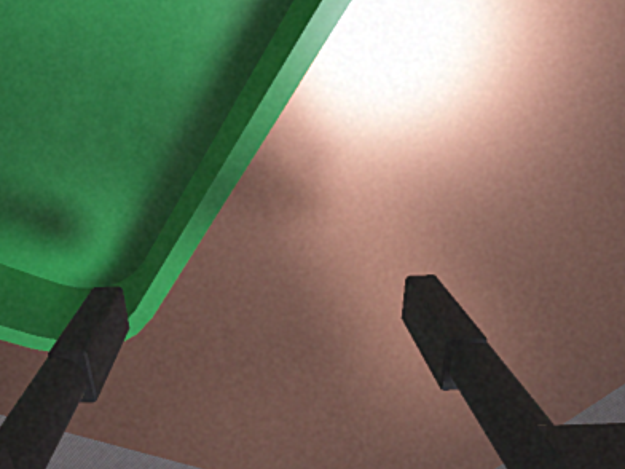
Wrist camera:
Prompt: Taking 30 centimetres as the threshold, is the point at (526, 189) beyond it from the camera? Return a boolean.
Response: false

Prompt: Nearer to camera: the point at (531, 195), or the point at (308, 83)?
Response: The point at (308, 83), by the look of it.

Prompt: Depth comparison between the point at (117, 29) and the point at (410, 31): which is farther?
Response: The farther one is the point at (410, 31).

